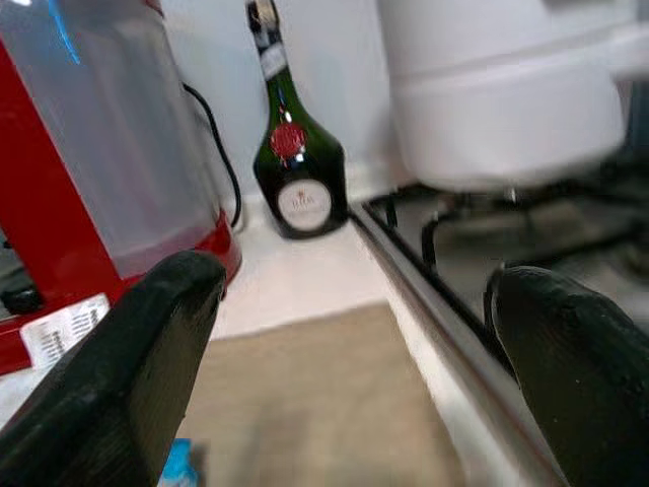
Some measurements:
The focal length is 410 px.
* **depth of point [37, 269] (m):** 0.324
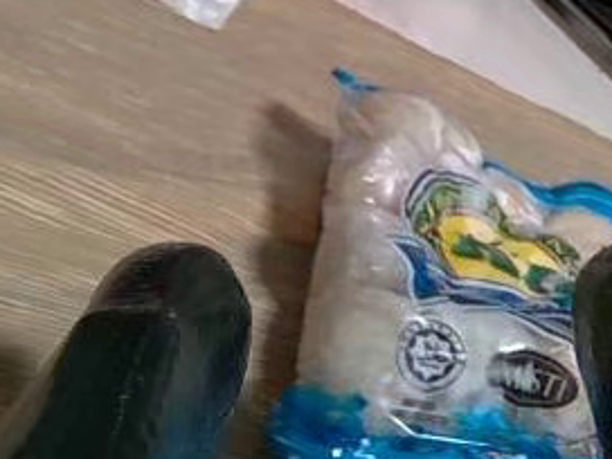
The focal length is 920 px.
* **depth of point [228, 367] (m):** 0.103
